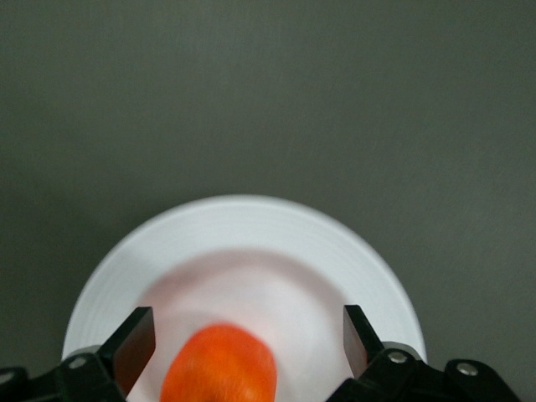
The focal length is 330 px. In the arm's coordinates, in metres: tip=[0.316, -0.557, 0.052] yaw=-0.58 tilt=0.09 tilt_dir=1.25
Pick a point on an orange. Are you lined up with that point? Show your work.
Orange: pixel (219, 365)
Going straight down, the gripper lands at: (257, 297)
Offset right in the picture ≈ -0.017 m
Offset up in the picture ≈ -0.023 m
Picture right, in the arm's axes = (cos(yaw), sin(yaw)) = (cos(-0.58), sin(-0.58)) = (0.836, -0.548)
Picture up, in the arm's axes = (-sin(yaw), cos(yaw)) = (0.548, 0.836)
Move = offset right * picture right + offset up * picture up = -0.017 * (0.836, -0.548) + (-0.023) * (0.548, 0.836) = (-0.027, -0.010) m
New position = tip + move = (0.316, -0.557) + (-0.027, -0.010) = (0.289, -0.567) m
Length of the move = sqrt((-0.027)^2 + (-0.010)^2) = 0.029 m
Lined up (within 0.02 m)? 0.029 >= 0.02, so no
